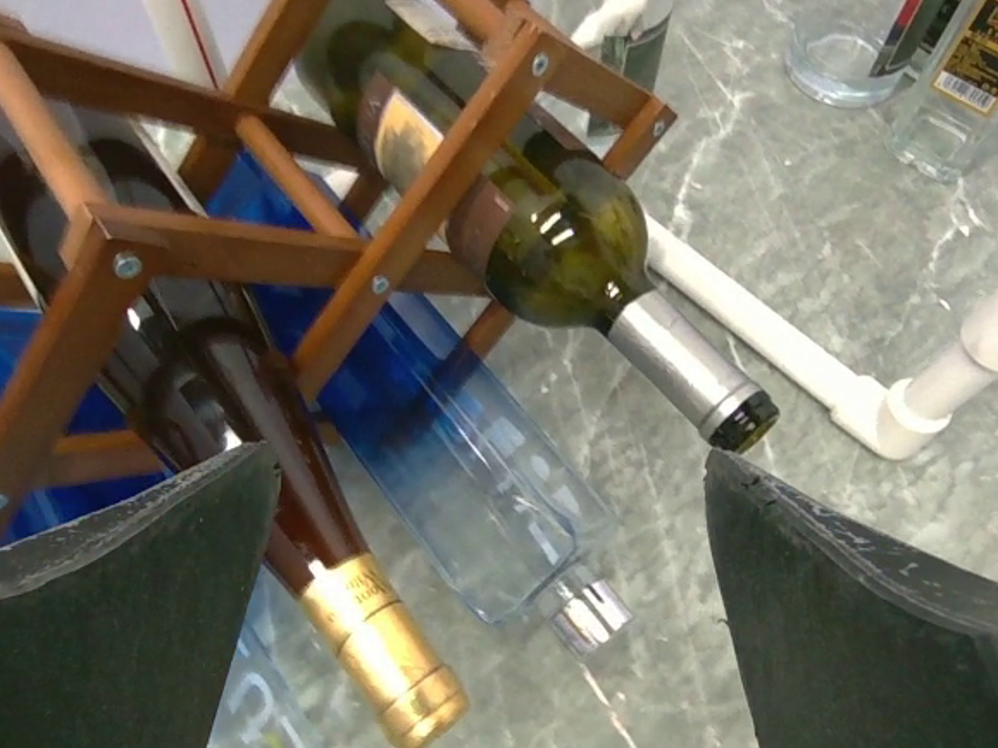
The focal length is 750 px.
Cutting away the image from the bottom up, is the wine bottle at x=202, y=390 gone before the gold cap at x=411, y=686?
no

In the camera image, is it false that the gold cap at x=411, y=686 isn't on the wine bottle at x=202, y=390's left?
no

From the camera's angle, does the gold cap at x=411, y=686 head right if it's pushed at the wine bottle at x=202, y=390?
no

